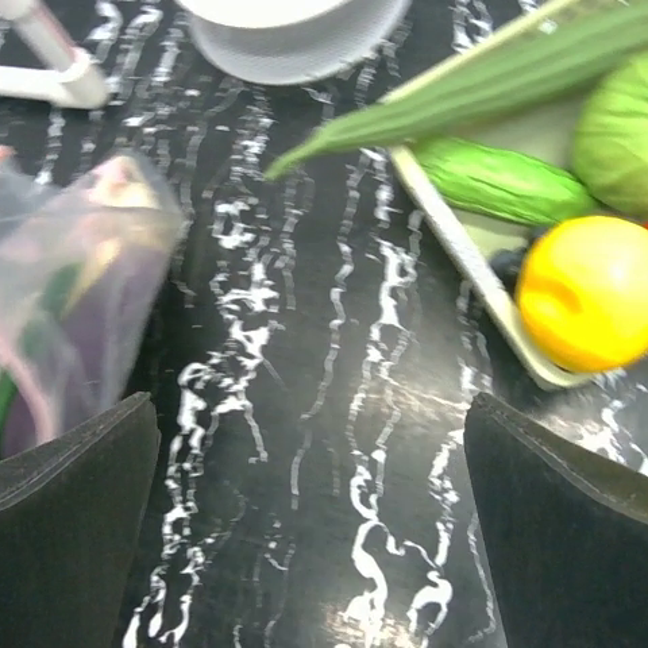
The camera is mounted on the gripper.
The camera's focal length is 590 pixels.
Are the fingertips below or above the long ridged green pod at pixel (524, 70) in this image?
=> In the image, the fingertips are below the long ridged green pod at pixel (524, 70).
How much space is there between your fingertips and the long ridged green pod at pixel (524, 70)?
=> 30.3 cm from the fingertips.
